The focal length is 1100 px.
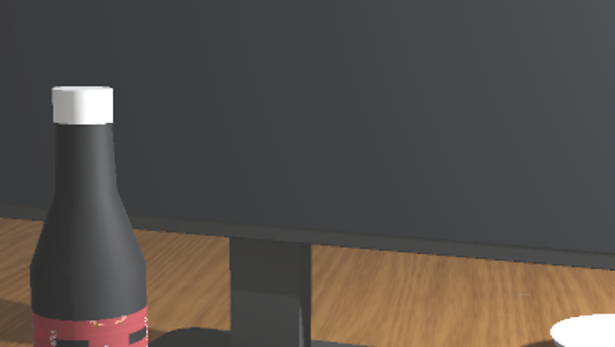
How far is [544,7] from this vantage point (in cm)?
70.2

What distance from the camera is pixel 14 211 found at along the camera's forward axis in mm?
863

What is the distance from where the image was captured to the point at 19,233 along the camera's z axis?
1336 millimetres

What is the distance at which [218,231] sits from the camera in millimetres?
805

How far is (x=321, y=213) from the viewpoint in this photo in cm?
77.4

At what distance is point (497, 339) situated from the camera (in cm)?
92.1

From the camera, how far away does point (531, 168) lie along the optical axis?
2.358 ft

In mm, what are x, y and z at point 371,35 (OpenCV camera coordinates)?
(43, -92, 744)

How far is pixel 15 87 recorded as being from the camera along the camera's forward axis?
2.773 feet

